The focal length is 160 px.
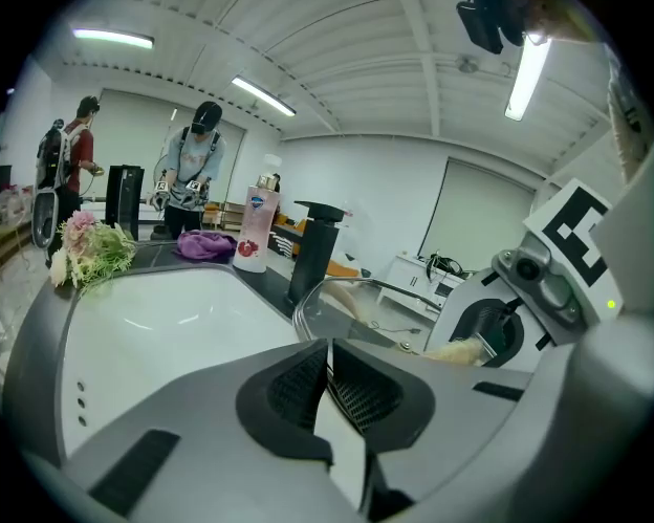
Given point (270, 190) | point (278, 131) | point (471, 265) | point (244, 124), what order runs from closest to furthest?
1. point (270, 190)
2. point (471, 265)
3. point (244, 124)
4. point (278, 131)

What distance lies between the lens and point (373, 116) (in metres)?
2.164

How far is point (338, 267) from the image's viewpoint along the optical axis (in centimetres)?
246.8

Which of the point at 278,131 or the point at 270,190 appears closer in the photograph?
the point at 270,190

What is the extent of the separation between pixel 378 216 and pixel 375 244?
51.1 centimetres

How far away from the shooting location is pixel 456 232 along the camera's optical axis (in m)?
2.094

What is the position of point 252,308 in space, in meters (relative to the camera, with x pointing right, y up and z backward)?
(-0.124, -0.078, -0.241)

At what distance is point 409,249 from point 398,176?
1.306m

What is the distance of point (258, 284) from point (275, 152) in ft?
16.449

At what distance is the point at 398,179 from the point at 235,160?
3964 mm

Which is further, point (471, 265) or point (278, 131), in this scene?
point (278, 131)

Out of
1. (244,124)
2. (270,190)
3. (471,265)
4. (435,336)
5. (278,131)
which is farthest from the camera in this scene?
(278,131)

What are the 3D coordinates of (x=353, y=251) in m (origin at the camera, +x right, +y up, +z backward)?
(0.506, 0.199, -2.956)

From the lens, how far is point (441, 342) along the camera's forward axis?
10.0 cm

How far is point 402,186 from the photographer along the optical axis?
7.916ft

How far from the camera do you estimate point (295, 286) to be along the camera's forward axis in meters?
0.263

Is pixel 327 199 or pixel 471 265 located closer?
pixel 471 265

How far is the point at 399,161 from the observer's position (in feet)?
7.823

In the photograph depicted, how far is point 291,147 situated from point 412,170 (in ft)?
10.419

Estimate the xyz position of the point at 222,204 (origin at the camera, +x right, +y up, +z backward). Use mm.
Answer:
(-2813, 1524, -3680)

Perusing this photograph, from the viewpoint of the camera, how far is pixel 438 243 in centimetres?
225.9

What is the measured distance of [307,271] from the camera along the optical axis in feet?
0.806

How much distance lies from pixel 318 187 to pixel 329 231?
3.470 m
